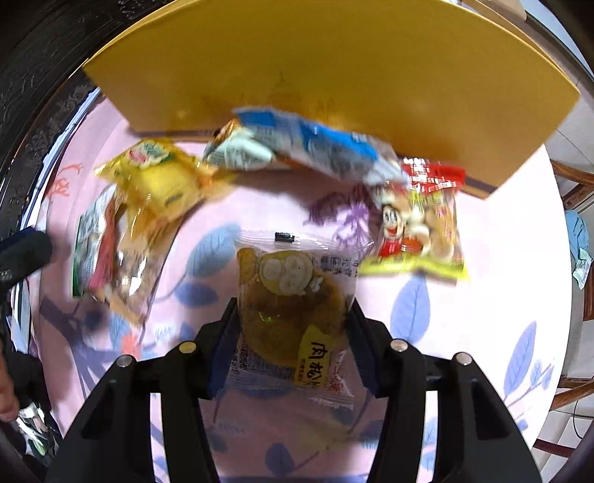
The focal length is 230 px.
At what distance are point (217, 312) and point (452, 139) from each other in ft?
0.56

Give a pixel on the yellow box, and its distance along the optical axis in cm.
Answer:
(334, 65), 8.2 cm

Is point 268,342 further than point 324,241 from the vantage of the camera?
No

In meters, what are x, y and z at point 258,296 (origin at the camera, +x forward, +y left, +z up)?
(0.100, 0.017, -0.024)

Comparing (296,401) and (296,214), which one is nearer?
(296,401)

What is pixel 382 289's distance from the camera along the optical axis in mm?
124

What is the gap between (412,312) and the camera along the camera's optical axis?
118 mm

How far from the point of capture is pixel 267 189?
6.03 inches

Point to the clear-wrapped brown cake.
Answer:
(293, 313)

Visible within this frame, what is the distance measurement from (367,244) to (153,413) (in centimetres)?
19.7

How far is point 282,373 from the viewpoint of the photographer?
9.2cm

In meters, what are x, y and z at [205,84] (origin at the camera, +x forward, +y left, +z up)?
(0.108, 0.055, 0.095)

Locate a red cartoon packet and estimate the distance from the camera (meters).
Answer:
(417, 223), 0.113 meters

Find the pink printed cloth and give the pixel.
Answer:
(503, 298)

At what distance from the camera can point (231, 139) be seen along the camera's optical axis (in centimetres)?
11.7

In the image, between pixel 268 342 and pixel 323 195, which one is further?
pixel 323 195

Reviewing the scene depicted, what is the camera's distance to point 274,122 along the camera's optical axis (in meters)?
0.09

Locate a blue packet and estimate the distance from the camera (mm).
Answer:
(319, 144), 86 mm

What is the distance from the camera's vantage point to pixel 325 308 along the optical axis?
3.74 inches

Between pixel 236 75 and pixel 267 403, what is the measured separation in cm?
18.6

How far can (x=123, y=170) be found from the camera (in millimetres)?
118

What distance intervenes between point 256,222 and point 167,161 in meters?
0.07
